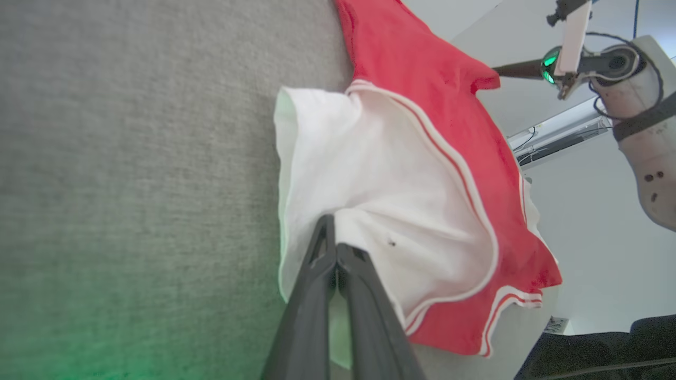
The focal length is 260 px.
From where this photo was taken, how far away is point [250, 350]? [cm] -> About 8.6cm.
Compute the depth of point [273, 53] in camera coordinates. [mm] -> About 132mm.
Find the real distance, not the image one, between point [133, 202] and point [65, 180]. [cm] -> About 1.7cm.
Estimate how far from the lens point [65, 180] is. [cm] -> About 6.8cm.
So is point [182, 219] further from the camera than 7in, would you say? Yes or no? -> No.
